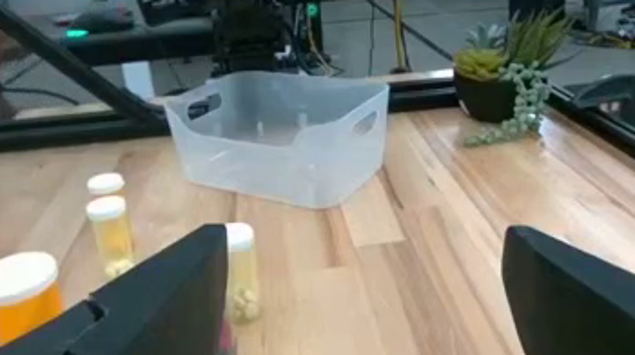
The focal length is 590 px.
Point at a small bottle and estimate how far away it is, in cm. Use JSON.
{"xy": [242, 297], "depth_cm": 38.6}
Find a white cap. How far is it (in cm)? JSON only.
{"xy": [20, 276], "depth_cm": 34.2}
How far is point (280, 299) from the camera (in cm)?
40.7
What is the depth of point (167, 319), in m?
0.074
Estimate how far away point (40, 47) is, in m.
0.693
